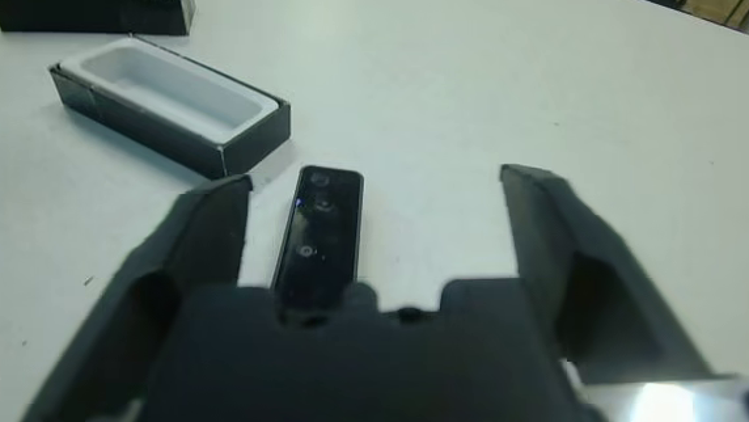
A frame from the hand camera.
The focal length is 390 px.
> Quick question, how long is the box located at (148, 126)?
around 11 centimeters
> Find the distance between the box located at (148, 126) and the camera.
around 17 centimeters
